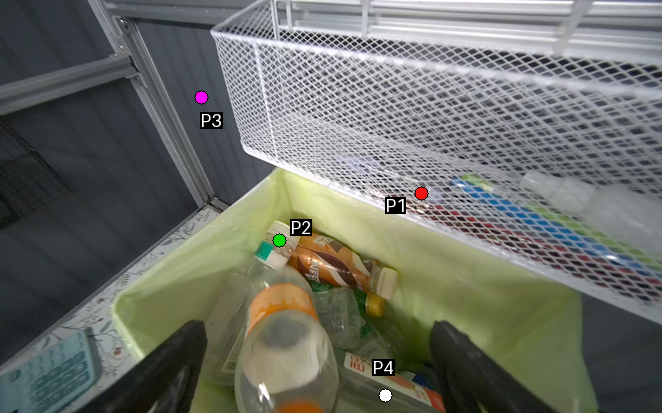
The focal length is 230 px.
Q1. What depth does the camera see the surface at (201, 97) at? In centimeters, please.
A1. 47 cm

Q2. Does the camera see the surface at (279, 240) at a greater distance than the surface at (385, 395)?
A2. yes

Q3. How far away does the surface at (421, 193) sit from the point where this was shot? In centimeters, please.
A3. 18 cm

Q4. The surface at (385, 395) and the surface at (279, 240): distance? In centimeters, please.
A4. 18 cm

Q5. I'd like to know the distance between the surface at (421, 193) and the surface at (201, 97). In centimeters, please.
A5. 47 cm

